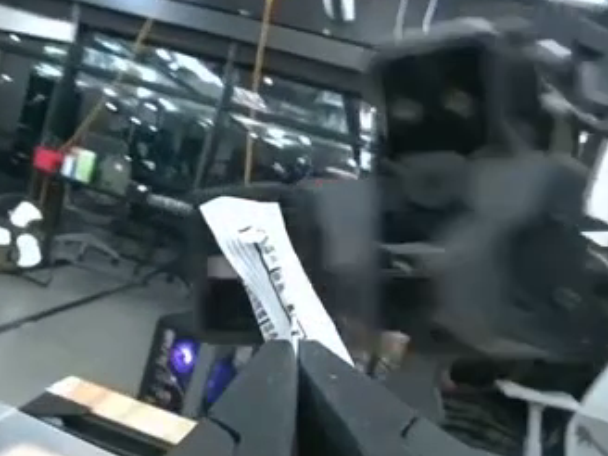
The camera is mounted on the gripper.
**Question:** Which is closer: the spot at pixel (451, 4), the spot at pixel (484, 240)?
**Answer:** The spot at pixel (484, 240), it seems.

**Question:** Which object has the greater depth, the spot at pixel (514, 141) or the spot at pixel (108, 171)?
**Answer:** The farther one is the spot at pixel (108, 171).

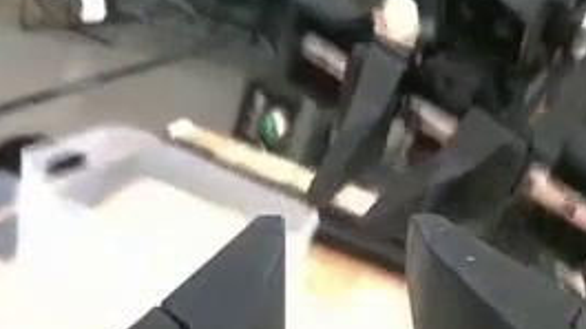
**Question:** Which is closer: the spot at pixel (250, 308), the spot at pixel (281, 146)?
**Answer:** The spot at pixel (250, 308), it seems.

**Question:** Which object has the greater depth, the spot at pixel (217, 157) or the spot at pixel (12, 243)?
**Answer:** The farther one is the spot at pixel (217, 157).

